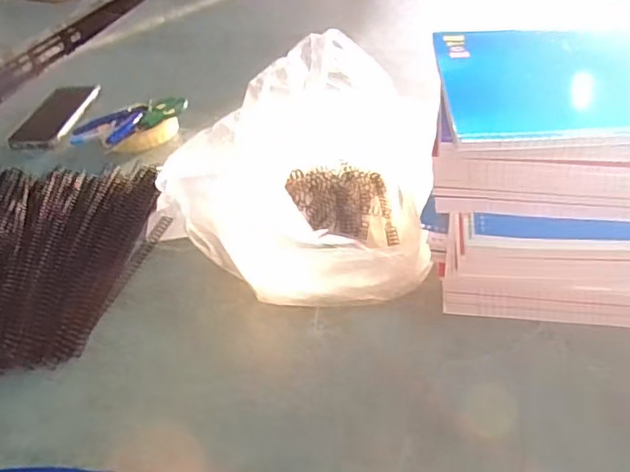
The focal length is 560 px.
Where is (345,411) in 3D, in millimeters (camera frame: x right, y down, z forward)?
(24, 137, 440)

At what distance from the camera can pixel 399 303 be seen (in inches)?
20.79

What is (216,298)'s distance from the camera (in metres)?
0.570

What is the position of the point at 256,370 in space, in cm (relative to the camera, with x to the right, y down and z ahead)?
(-5.0, 11.5, 48.3)

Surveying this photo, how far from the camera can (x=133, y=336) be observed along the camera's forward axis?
52.9 centimetres

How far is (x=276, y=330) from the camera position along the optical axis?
517 mm

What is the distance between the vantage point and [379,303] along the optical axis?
520 mm

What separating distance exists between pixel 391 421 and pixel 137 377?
0.727ft

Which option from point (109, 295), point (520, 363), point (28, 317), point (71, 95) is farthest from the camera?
point (71, 95)

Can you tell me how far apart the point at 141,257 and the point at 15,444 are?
0.729 feet

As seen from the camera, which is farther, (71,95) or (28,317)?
(71,95)

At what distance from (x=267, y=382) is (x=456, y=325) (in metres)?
0.173

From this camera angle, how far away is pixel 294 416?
1.457 feet

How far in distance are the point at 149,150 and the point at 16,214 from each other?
0.221 m

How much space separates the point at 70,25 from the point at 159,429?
5.655ft

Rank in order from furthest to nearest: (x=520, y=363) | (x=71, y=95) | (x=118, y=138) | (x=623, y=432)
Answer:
(x=71, y=95) > (x=118, y=138) > (x=520, y=363) > (x=623, y=432)

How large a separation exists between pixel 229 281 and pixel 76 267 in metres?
0.155

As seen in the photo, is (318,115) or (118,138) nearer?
(318,115)

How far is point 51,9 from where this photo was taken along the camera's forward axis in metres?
1.893

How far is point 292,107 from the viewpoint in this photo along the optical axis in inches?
25.42

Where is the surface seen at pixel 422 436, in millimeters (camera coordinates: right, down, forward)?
(80, 150, 419)

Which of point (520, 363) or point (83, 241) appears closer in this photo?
point (520, 363)

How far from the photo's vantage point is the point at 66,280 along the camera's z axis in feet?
1.822
